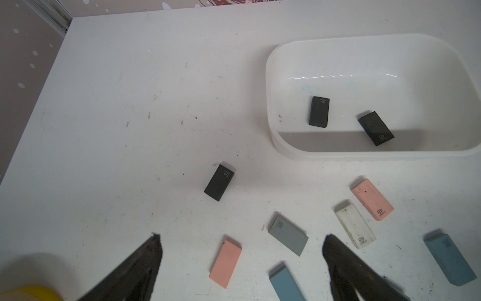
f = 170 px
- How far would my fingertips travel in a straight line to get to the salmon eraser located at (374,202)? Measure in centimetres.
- 21.5 cm.
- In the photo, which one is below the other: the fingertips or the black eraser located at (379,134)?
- The fingertips.
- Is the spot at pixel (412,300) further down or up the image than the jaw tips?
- Down.
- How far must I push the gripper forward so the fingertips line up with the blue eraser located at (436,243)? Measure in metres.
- 0.067 m.
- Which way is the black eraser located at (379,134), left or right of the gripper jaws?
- Right.
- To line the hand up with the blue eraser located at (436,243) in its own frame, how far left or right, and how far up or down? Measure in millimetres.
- Right by 234 mm, down by 98 mm.
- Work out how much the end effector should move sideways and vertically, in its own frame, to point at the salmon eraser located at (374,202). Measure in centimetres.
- Right by 17.5 cm, down by 7.0 cm.
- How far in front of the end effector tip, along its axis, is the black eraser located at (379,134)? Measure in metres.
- 0.162 m.
